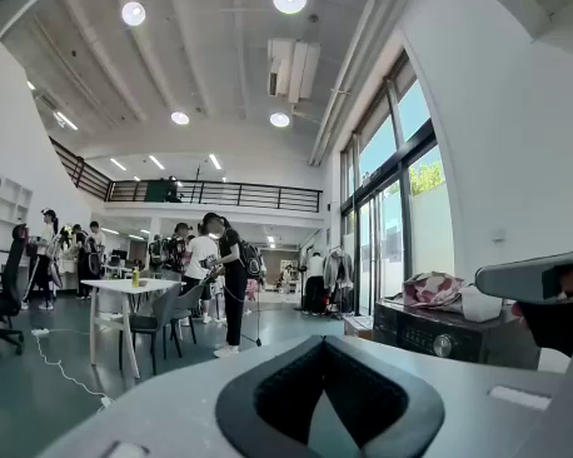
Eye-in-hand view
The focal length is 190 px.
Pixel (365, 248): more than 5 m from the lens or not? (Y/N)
N.

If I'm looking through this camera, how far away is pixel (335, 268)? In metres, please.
3.67

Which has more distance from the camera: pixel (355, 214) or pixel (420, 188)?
pixel (355, 214)

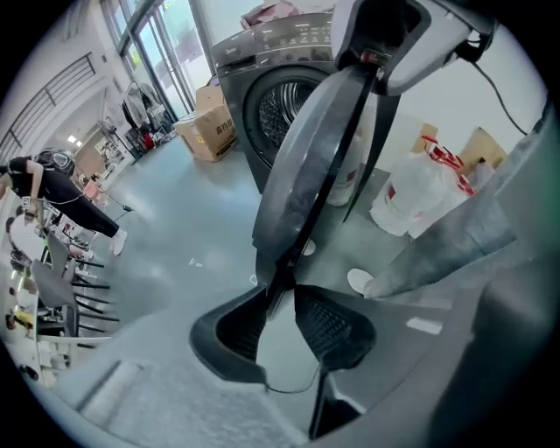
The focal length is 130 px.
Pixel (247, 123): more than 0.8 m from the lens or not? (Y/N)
N.

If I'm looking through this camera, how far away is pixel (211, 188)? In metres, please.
1.05

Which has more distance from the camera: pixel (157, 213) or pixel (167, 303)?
pixel (157, 213)

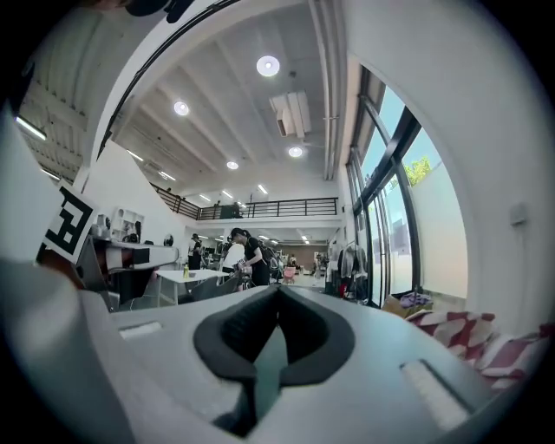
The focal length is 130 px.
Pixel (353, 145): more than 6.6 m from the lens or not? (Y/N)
N.

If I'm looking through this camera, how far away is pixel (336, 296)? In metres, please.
3.36

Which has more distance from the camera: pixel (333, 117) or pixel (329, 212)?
pixel (329, 212)

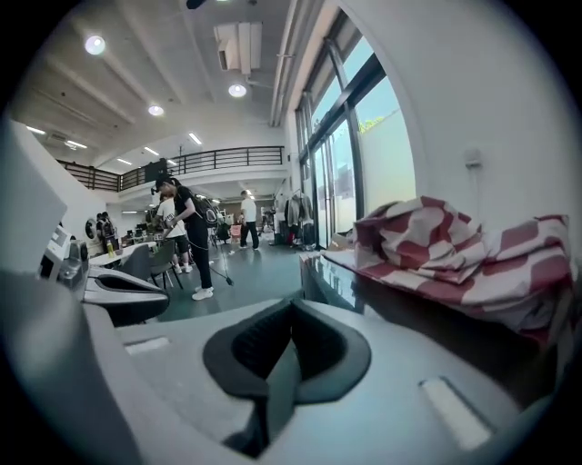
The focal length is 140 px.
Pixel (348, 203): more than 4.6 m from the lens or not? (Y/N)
N.

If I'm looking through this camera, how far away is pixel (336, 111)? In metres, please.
1.64

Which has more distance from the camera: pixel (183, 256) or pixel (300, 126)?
pixel (300, 126)

